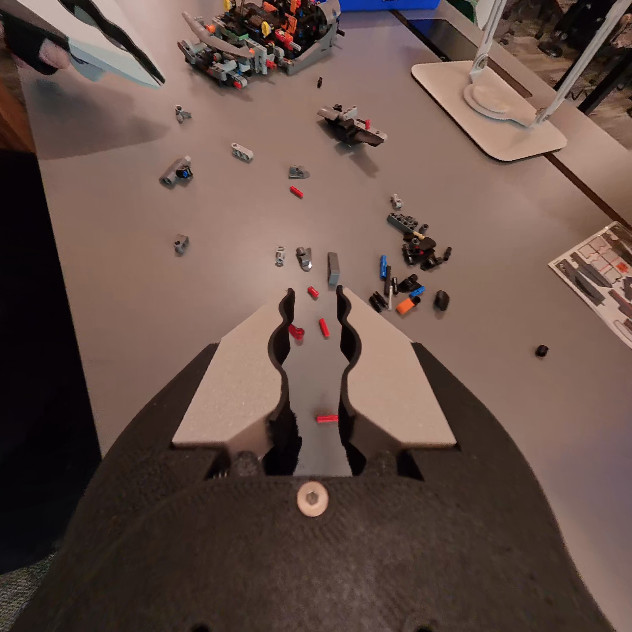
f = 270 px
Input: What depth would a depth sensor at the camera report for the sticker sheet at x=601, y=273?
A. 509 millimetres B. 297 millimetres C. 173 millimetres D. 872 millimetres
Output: B. 297 millimetres
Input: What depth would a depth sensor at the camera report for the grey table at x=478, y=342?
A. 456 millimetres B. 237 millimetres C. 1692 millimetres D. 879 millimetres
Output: B. 237 millimetres
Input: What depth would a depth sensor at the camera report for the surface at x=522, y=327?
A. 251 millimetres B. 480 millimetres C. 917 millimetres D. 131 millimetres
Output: A. 251 millimetres
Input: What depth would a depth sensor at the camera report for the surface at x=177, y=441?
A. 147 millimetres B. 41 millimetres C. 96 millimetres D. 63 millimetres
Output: D. 63 millimetres
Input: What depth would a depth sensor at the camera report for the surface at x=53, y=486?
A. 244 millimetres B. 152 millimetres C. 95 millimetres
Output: A. 244 millimetres
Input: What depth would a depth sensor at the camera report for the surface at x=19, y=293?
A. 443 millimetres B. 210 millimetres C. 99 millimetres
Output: B. 210 millimetres
